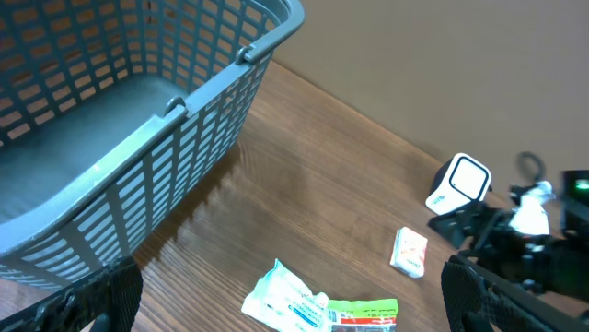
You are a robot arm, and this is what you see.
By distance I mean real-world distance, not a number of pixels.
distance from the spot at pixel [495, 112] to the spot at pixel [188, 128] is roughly 0.615 metres
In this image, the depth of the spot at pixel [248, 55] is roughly 0.276 metres.
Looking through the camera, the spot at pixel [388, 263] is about 0.526 metres away.
